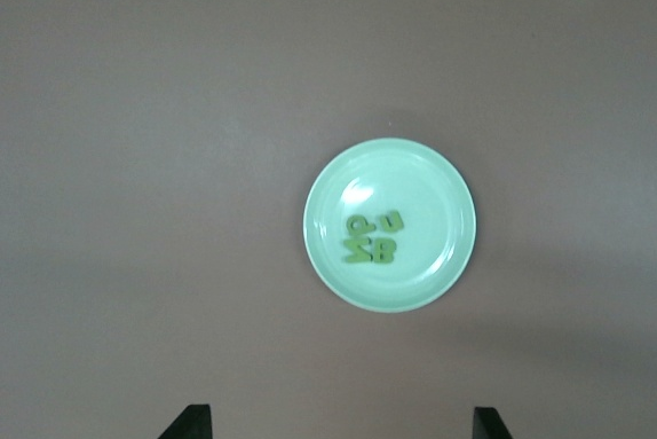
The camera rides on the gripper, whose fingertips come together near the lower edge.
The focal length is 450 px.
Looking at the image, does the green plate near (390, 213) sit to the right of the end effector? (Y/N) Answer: Y
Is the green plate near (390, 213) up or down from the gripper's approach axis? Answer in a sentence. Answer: The gripper should go up.
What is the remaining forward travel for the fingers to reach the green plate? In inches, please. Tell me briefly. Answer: Looks like 14.8 in.
